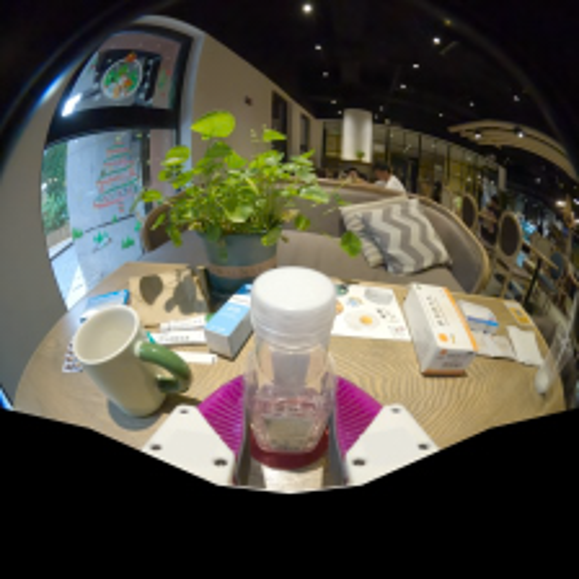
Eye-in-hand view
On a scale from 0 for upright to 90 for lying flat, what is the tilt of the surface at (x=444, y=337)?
about 88°
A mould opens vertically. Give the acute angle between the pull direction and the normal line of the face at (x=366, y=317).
about 2°
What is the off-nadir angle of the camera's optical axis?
about 58°
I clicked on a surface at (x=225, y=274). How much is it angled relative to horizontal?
about 90°
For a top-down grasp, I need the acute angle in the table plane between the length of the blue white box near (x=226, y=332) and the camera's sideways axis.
about 69°
